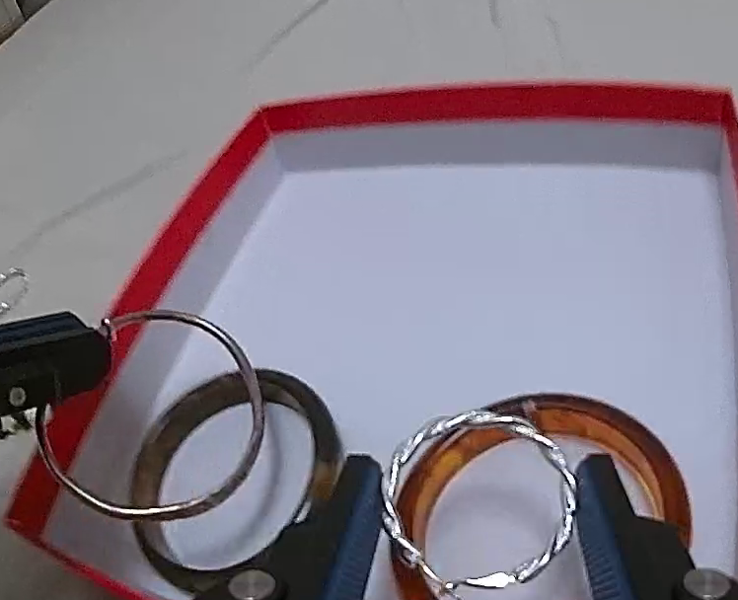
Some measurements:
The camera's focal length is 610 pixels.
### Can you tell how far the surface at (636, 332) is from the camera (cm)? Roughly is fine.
It's about 17 cm away.

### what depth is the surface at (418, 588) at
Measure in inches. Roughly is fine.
Looks like 5 in.

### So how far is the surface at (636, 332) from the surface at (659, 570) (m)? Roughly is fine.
About 0.11 m.

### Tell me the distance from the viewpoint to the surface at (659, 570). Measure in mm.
The depth is 74 mm.

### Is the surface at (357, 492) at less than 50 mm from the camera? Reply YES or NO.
NO

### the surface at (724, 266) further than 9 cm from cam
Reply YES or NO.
YES

